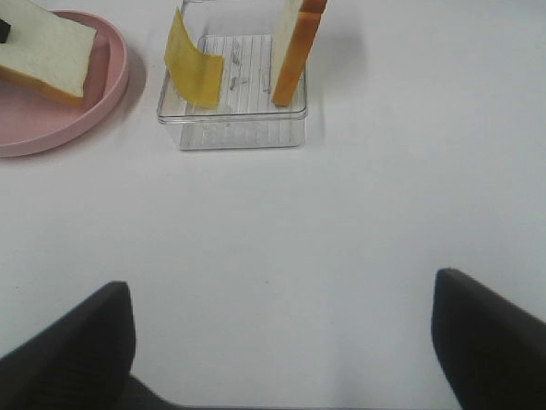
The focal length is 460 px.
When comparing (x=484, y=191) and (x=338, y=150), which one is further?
(x=338, y=150)

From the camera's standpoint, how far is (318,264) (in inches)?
14.52

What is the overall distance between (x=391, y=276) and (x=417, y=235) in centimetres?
4.3

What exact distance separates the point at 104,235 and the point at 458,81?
373 millimetres

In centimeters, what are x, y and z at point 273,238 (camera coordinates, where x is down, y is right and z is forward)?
(2.8, 0.0, 38.4)

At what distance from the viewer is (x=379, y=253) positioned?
0.37 metres

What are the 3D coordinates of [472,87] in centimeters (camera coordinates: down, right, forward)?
(-11.8, 20.1, 46.2)

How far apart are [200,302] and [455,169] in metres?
0.25

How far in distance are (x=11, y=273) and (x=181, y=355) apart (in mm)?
165

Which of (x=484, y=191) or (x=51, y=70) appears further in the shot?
(x=51, y=70)

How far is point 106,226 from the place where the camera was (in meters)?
0.41

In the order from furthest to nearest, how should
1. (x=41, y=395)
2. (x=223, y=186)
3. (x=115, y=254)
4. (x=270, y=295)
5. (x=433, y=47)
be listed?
(x=433, y=47) > (x=223, y=186) > (x=115, y=254) > (x=270, y=295) > (x=41, y=395)

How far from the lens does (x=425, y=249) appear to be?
0.37 m

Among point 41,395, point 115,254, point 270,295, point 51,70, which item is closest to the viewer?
point 41,395

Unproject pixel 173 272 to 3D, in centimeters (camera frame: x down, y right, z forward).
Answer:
(5.5, -8.0, 37.5)

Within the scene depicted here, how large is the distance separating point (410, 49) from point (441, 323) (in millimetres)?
447

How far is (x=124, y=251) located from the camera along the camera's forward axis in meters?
0.39

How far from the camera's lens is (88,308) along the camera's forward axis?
0.330ft

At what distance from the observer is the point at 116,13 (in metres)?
0.58

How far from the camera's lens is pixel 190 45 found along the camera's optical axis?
1.572ft

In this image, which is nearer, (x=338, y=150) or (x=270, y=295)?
(x=270, y=295)

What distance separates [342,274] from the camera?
1.188 feet

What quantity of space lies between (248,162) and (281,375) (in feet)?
0.63
